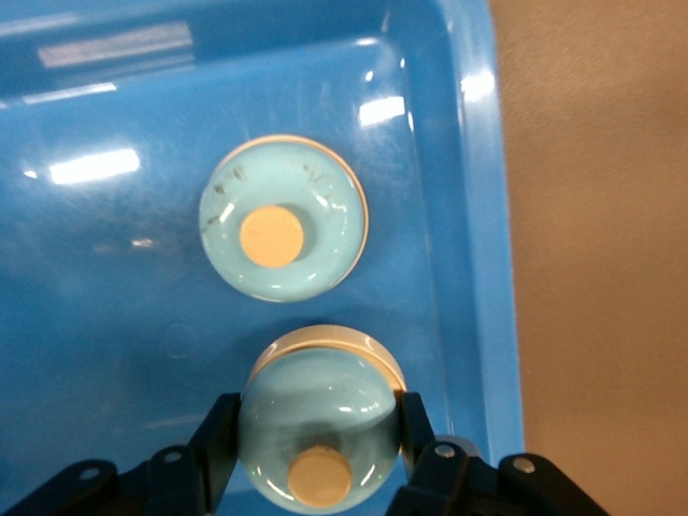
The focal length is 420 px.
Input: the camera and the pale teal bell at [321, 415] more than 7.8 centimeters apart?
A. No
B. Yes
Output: B
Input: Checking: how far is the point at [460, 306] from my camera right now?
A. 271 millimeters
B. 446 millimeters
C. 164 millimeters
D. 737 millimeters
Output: C
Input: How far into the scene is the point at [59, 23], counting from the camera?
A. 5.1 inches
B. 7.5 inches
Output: A
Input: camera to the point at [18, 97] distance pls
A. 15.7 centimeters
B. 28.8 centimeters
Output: A
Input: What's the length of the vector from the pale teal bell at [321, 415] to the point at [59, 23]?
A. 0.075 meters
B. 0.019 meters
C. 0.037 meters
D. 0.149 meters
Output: D
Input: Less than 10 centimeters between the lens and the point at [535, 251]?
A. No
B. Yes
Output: A
